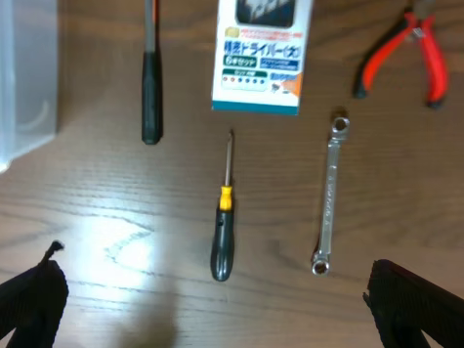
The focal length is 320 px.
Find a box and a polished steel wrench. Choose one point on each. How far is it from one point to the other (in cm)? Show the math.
Box: at (263, 21), depth ≈ 25.9 cm
Polished steel wrench: at (341, 122), depth ≈ 29.8 cm
Offset across the image ≈ 11.1 cm
Depth offset = 29.8 - 25.9 = 3.9 cm
Total distance = √(offset across the image² + depth offset²) = √(11.1² + 3.9²) = 11.8 cm
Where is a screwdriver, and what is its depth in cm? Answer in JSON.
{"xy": [222, 255], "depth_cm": 31.1}
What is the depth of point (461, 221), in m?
0.329
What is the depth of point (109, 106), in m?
0.294
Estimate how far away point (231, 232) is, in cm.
31.2
